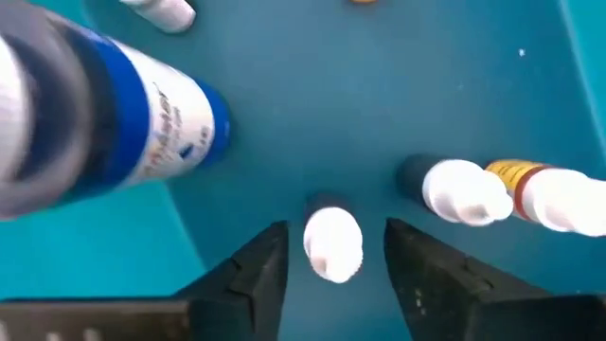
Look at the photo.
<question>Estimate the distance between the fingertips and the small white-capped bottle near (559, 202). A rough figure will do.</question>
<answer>0.07 m</answer>
